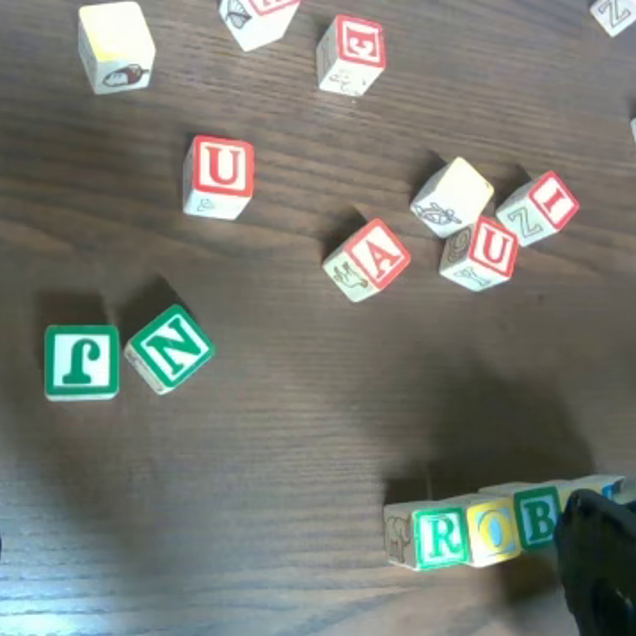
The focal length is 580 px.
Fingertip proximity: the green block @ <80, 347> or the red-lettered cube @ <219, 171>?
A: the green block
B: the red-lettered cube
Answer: A: the green block
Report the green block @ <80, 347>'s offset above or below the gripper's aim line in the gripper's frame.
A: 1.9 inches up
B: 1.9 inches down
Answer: B: 1.9 inches down
